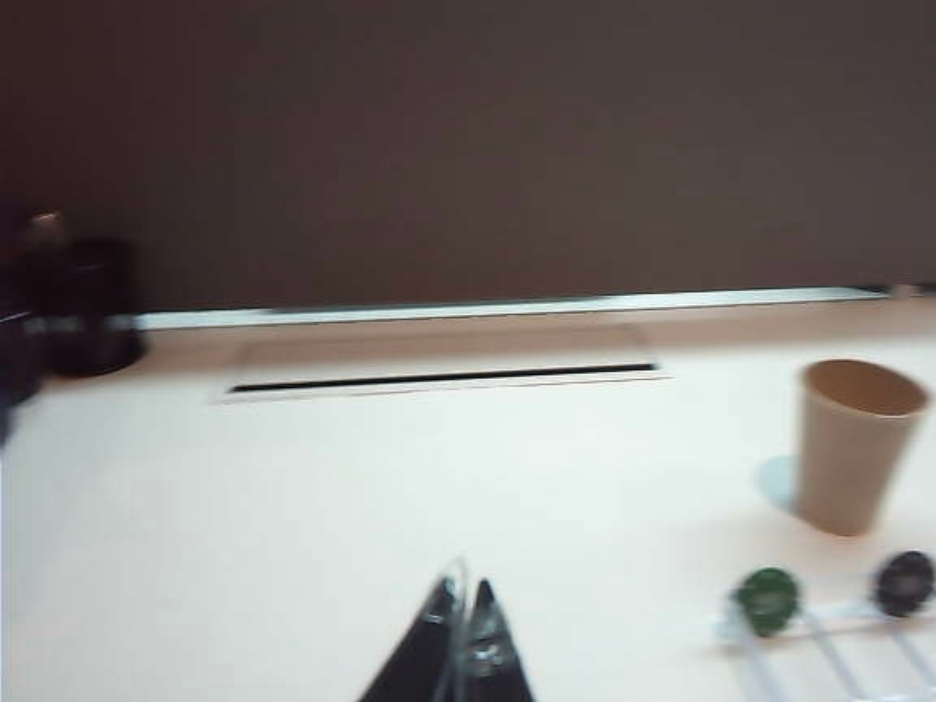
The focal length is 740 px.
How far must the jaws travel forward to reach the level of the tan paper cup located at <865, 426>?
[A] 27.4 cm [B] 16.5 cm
[A] 27.4 cm
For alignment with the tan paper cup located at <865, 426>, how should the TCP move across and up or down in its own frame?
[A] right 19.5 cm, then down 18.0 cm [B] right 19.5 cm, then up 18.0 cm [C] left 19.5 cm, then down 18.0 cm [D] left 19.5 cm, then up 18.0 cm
[A] right 19.5 cm, then down 18.0 cm
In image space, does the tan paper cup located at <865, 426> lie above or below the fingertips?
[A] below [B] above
[B] above
